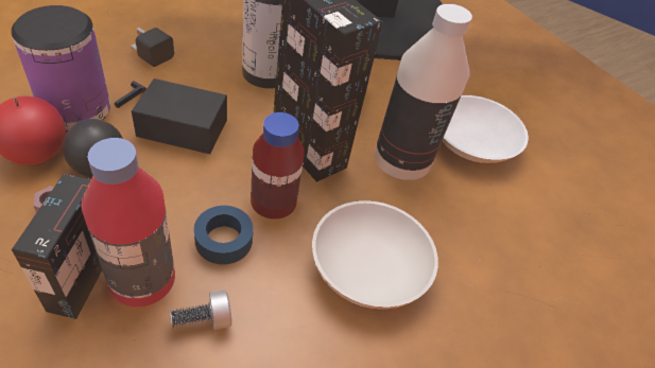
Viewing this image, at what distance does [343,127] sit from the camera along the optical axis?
0.510 metres

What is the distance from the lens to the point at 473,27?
0.799m

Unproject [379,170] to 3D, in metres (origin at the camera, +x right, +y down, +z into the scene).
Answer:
(0.056, -0.015, 0.574)

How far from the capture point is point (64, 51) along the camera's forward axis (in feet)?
1.563

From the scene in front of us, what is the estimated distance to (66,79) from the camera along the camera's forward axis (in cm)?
49.7

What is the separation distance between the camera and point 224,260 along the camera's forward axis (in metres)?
0.463

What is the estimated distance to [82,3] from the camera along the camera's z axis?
709mm

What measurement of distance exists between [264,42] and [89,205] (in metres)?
0.314

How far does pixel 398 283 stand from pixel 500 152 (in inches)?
8.91

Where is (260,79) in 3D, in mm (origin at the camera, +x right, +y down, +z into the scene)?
(-81, -126, 631)

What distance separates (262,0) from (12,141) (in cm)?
28.5

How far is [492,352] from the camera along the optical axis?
1.477 feet

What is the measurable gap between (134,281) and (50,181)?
7.00 inches

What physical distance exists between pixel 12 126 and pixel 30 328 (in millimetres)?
187

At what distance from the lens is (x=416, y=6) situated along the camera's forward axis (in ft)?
2.615

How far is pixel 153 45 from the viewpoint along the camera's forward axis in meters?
0.616

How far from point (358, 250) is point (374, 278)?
0.104ft

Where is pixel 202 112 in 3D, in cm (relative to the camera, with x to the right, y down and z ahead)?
(-13.1, -7.4, 54.1)
